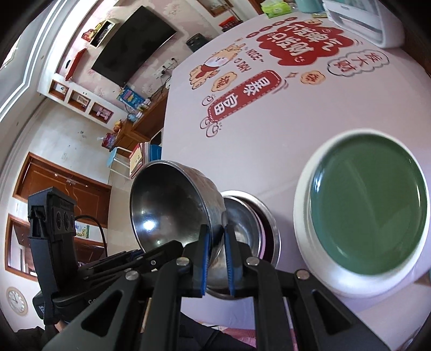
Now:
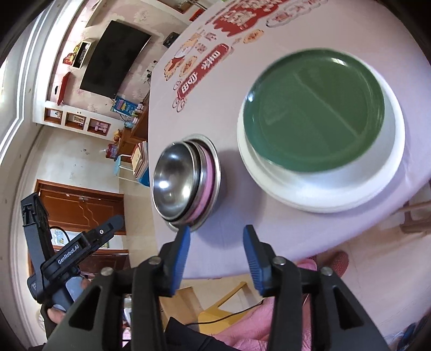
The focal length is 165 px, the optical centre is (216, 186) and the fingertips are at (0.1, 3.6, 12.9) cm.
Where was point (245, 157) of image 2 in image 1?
[299, 232]
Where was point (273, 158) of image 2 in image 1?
[327, 249]
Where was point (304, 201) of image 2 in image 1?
[343, 288]
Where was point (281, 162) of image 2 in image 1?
[333, 256]
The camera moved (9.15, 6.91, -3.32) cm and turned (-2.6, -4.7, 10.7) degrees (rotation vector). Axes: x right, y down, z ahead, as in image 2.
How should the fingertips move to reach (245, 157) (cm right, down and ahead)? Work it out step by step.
Match in image 1: (299, 232)
Lens distortion: too large to triangulate
Estimated depth ≈ 20.9 cm
Right of the camera = (x - centre x) · depth / focal length = (245 - 216) · 20.9 / 165 = 3.7 cm
Down from the camera = (y - centre y) · depth / focal length = (157 - 186) · 20.9 / 165 = -3.7 cm
Offset = (right, down, depth) - fingertips = (3.7, -3.7, 20.9) - (0.1, 3.6, 12.9) = (3.6, -7.3, 8.0) cm
If I closed now, would that point be between the fingertips? no
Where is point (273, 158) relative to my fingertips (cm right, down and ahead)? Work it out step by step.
Match in image 1: (327, 249)
Lens distortion: too large to triangulate
Estimated depth ≈ 16.2 cm
Right of the camera ≈ 5.9 cm
Down from the camera ≈ -2.8 cm
Offset = (right, down, depth) - fingertips = (5.9, -2.8, 16.2) - (0.1, 3.6, 12.9) = (5.8, -6.4, 3.3) cm
If I closed now, would that point be between the fingertips? no
